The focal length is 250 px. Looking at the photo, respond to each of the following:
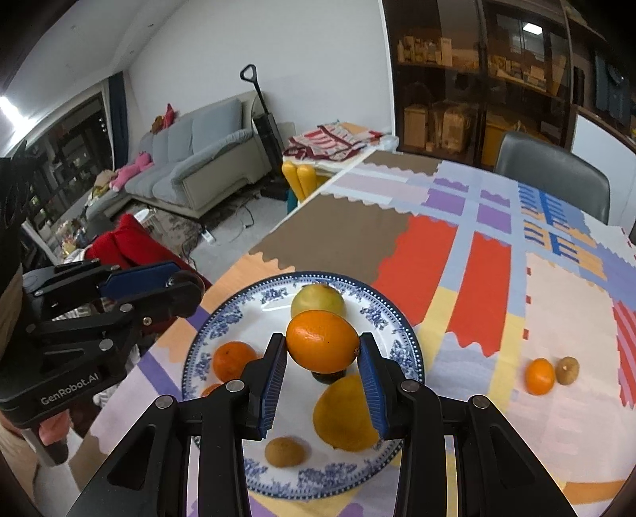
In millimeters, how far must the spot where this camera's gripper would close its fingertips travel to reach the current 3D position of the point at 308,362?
22

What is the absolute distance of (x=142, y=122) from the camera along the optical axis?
2734 mm

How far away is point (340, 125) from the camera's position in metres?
1.369

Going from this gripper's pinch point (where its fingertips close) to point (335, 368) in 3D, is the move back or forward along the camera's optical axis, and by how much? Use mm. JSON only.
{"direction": "back", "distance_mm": 20}

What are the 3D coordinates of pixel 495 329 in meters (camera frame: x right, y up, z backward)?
(0.177, -0.056, -0.199)

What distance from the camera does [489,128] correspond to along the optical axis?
2.454 feet

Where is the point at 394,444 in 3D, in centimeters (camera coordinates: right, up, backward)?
(5.3, -12.5, -14.2)

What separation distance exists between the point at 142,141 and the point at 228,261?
10.790 ft

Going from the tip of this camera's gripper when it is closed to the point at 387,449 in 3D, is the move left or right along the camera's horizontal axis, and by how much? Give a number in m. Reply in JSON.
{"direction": "right", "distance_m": 0.047}

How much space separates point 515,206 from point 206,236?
6.117 feet

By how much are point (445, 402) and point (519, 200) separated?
47.5cm

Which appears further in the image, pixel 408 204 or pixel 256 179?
pixel 256 179

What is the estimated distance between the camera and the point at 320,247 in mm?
318

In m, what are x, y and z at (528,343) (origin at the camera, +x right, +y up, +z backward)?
(0.212, -0.071, -0.179)

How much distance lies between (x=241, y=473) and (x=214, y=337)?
20.5 cm

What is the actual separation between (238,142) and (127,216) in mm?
1579

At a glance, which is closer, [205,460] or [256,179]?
[205,460]

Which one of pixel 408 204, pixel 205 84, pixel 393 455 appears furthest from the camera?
pixel 205 84

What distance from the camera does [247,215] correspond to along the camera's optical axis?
184.7 cm

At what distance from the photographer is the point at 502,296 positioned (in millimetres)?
223

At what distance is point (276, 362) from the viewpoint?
0.098 m

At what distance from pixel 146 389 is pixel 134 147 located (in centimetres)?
474.6

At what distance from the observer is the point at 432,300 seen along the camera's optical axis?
238 millimetres

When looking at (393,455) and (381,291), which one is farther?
(381,291)

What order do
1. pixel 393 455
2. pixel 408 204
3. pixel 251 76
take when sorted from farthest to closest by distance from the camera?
pixel 251 76 > pixel 408 204 > pixel 393 455

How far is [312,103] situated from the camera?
57.17 inches

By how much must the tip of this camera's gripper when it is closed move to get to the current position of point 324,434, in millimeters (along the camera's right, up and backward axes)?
(1, -68, -7)
